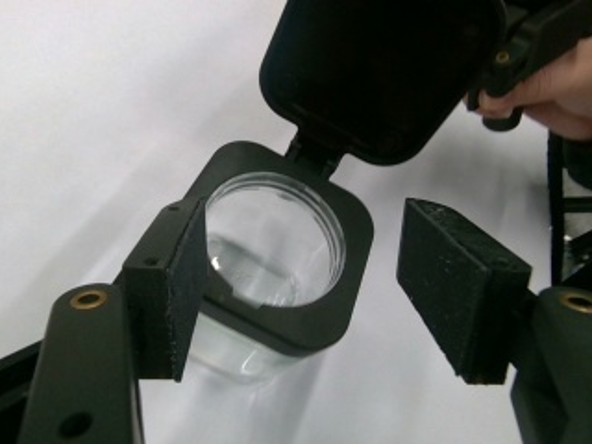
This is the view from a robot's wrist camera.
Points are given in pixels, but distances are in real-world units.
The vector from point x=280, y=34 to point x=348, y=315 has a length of 4.2 inches.
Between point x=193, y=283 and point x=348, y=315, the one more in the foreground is point x=193, y=283.
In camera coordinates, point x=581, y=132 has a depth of 10.2 inches.
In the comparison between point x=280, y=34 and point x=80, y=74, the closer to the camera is point x=280, y=34.
